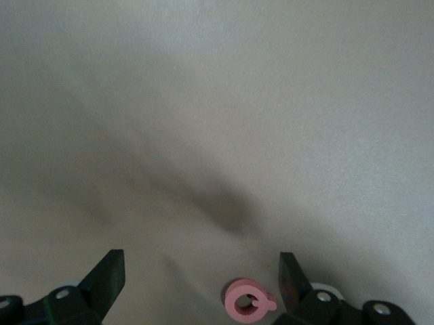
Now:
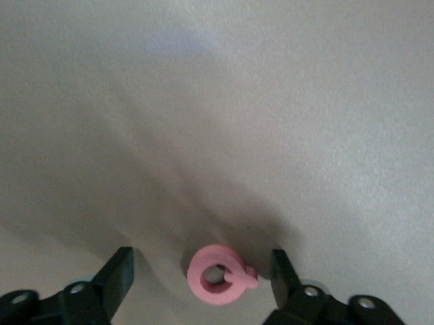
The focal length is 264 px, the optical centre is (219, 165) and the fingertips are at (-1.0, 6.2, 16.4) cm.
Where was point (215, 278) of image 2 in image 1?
[245, 303]
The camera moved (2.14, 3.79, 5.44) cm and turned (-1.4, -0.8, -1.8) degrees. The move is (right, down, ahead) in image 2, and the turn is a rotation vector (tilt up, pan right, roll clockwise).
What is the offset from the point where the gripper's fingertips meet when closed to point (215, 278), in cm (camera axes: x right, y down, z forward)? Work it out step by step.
In image 1: (245, 303)
Lens distortion: small
With the camera's turn undone = (245, 303) rotated by (1.4, 0.8, 1.8) degrees = (244, 296)
Shift in x = 244 − 215 = 29 px
Pixels from centre = 244 − 219 = 25 px
Depth = (focal length × move right − pixels from centre × move ahead) / shift = (264 × 2.14 − 25 × 5.44) / 29 = (564.96 − 136) / 29 = 428.96 / 29 = 14.8 cm
Right of the camera = (x − centre x) × depth / focal length = (215 − 219) × 14.8 / 264 = -0.2 cm
Down from the camera = (y − centre y) × depth / focal length = (278 − 165) × 14.8 / 264 = 6.3 cm
Offset = (right, down, depth) − fingertips = (-0.2, 6.3, 14.8) − (-1.0, 6.2, 16.4) = (0.8, 0.1, -1.6) cm
Between the fingers? yes
